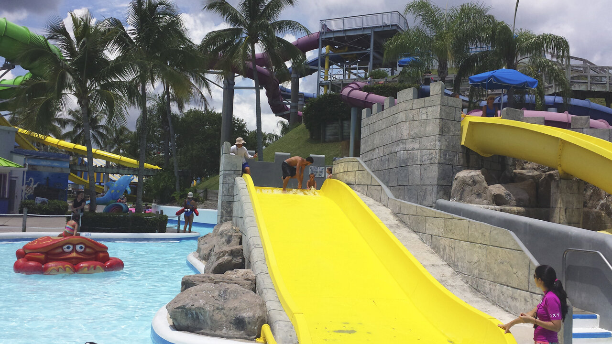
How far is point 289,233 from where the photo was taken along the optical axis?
9.23 metres

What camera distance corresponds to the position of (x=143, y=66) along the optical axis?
18.7 m

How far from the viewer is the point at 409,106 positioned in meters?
10.9

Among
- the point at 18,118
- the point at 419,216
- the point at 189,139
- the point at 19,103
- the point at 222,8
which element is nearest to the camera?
the point at 419,216

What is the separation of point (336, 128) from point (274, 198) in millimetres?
20663

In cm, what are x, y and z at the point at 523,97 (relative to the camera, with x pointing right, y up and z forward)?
(1005, 345, 2064)

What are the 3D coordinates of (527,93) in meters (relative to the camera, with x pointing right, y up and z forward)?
(10.65, 3.76, 21.55)

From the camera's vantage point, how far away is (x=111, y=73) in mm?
18734

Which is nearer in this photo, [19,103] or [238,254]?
[238,254]

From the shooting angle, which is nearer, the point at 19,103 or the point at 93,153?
the point at 19,103

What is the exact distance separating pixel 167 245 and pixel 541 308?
14.8 metres

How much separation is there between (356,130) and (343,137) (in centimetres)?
238

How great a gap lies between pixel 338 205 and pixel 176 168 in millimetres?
19609

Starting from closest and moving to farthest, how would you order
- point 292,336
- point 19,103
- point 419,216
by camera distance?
point 292,336 → point 419,216 → point 19,103

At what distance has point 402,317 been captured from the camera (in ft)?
21.8

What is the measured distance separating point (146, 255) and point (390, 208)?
868 cm

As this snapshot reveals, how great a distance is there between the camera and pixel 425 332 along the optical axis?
620cm

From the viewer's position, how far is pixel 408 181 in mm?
10828

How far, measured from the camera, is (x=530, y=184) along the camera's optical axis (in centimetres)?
1068

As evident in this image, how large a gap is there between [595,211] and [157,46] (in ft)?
58.0

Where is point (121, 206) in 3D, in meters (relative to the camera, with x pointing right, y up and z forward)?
(-9.49, -1.76, 22.98)

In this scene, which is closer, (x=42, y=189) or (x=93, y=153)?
(x=42, y=189)

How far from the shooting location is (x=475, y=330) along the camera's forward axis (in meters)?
5.86
